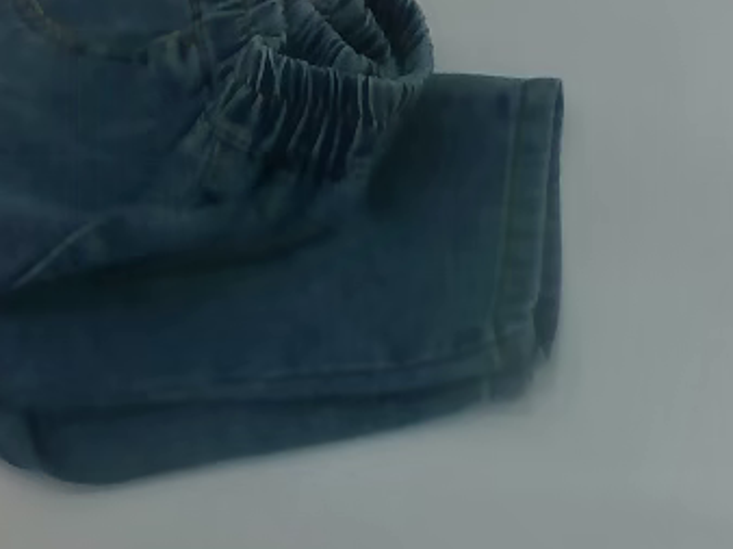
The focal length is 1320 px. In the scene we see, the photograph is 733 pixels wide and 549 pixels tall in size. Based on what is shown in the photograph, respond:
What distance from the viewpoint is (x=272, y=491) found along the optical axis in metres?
0.528

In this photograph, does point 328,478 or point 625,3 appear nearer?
point 328,478

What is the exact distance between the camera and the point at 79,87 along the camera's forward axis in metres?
0.617

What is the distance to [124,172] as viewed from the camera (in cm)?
58.0

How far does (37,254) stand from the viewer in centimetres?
54.4

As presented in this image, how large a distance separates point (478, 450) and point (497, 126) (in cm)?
16.9

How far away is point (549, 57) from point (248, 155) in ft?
0.658

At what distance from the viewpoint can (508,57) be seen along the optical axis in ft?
2.278

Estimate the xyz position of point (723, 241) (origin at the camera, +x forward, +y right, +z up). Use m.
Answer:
(0.601, 0.163, 0.015)

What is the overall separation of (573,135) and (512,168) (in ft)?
0.191

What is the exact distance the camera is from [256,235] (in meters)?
0.568

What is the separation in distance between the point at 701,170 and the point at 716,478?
174mm

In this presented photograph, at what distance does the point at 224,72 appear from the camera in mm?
595

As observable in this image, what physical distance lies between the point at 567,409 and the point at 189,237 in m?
0.173

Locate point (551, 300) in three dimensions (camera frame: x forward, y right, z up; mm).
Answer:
(564, 80, -11)

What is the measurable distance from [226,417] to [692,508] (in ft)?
0.621

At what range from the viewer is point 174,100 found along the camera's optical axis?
601 mm

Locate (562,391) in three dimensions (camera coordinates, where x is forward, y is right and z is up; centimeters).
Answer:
(55.2, 8.3, -4.9)

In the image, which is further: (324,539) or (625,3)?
(625,3)

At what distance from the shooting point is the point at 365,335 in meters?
0.548
